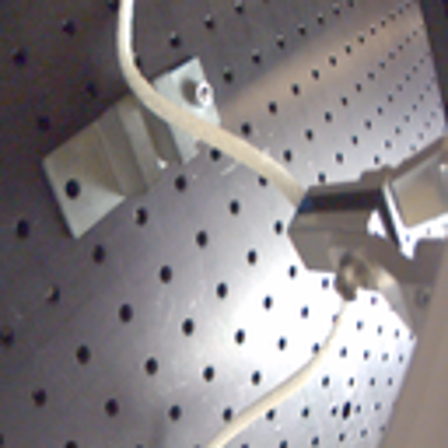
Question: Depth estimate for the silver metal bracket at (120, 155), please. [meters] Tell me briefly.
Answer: About 0.145 metres.

